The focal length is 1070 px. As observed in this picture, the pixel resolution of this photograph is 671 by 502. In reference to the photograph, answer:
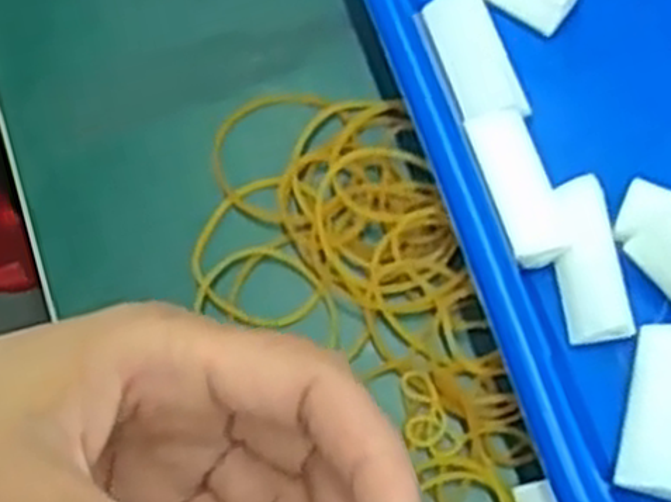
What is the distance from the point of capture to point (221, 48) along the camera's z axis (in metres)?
0.351

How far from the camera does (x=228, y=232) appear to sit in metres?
0.339

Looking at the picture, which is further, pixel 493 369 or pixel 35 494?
pixel 493 369

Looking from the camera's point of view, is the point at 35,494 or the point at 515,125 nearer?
the point at 35,494

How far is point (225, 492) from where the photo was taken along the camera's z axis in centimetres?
26.3

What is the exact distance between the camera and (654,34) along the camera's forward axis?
34.5 centimetres

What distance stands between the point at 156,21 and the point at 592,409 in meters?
0.189

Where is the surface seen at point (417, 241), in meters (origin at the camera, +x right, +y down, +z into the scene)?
(0.024, -0.003, 0.324)

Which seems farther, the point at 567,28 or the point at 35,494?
the point at 567,28

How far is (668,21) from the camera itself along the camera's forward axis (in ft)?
1.137

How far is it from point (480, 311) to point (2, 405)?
0.473 ft

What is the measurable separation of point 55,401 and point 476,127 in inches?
5.94

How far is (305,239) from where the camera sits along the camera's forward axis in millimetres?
325

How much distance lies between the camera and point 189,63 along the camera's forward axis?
35.2 cm

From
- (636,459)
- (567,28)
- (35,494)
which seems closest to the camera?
(35,494)

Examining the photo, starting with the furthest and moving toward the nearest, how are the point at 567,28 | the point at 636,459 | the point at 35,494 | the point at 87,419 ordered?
the point at 567,28 > the point at 636,459 > the point at 87,419 > the point at 35,494

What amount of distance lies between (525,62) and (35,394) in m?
0.192

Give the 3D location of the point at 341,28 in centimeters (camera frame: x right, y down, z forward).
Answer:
(0.2, -7.4, 35.4)

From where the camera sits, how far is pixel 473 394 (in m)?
0.310

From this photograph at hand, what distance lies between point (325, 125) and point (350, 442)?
0.456 feet

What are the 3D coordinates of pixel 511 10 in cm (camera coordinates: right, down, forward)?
(5.6, -7.7, 34.1)

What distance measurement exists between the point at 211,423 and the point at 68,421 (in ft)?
0.110

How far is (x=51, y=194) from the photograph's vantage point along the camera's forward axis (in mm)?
351
